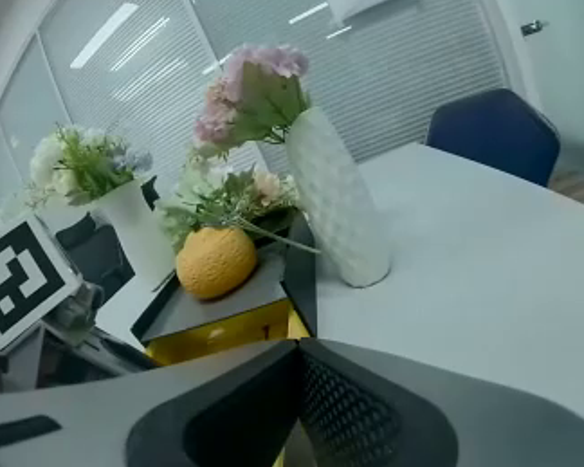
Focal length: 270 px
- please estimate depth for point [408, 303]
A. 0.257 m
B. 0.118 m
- A. 0.257 m
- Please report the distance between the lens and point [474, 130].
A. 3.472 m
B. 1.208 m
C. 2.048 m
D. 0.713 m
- D. 0.713 m
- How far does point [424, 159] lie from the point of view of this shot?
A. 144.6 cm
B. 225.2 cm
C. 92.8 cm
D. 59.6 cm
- D. 59.6 cm
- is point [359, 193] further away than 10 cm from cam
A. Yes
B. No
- A. Yes
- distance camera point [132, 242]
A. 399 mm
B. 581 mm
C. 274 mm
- A. 399 mm
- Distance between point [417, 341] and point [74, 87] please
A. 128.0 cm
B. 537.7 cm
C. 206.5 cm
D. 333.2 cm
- C. 206.5 cm
